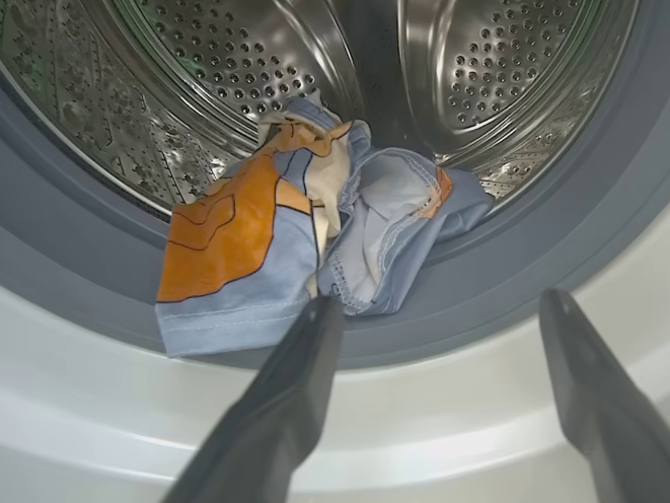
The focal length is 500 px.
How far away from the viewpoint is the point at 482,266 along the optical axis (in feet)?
0.730

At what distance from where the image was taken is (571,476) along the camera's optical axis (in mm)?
258

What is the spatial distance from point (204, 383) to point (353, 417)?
2.90 inches

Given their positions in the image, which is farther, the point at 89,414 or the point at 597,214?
the point at 89,414

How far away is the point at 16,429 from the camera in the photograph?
0.261 meters

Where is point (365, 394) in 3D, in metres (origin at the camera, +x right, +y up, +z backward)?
(0.016, -0.072, -0.253)

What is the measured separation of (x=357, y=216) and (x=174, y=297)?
9.5 cm

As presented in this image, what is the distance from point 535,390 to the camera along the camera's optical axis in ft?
0.789

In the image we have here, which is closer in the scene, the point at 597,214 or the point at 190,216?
the point at 597,214

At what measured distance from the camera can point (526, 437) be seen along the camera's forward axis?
248 millimetres

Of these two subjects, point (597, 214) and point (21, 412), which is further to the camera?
point (21, 412)

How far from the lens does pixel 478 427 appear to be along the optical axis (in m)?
0.258

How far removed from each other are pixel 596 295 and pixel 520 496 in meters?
0.139

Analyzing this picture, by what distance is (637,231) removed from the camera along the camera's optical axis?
180 mm

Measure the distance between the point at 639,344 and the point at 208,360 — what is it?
0.201 meters

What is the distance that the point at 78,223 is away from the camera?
24.1 centimetres

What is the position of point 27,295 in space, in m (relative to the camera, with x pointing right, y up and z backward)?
(-0.119, -0.017, -0.225)

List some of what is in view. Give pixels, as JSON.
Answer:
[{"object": "drum", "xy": [213, 46]}]
